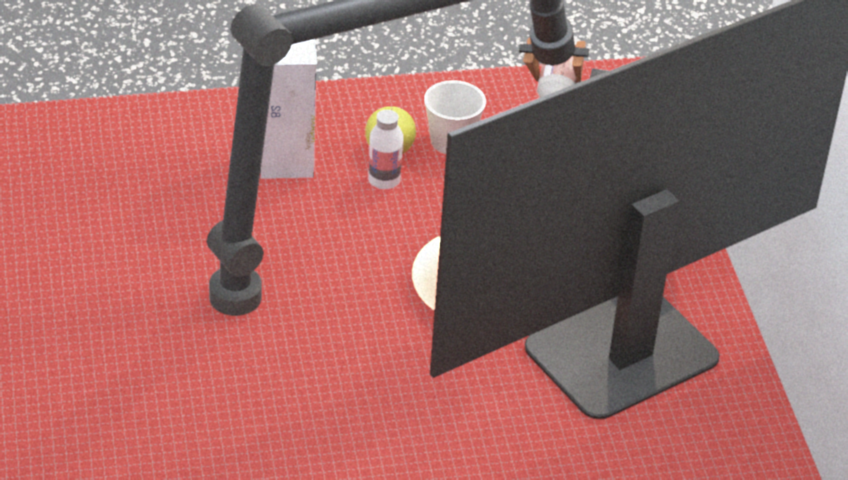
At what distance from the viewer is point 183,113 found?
3.23 m

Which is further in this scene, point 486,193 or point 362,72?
point 362,72

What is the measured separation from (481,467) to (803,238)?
82.1 cm

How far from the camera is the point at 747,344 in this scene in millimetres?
2934

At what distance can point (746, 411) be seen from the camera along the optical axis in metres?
2.84

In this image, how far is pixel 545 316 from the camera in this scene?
2.75 m

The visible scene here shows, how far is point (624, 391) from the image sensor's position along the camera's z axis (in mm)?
2844

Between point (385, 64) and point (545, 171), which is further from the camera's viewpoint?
point (385, 64)

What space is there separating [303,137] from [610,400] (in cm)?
59.5

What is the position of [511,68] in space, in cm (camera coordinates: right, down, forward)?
(13.3, -26.0, 334.9)

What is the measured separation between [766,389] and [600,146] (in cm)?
47.4

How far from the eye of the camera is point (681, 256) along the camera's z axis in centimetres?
284.2

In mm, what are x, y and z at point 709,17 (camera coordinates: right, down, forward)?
(631, -492, 4877)

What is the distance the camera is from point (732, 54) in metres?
2.64

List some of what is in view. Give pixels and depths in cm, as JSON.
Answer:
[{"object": "cup", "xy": [451, 109], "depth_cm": 321.6}, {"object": "box", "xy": [292, 116], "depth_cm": 306.0}]

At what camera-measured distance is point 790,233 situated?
3.39 meters

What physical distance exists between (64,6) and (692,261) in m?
2.29

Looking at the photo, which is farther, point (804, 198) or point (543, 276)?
point (804, 198)
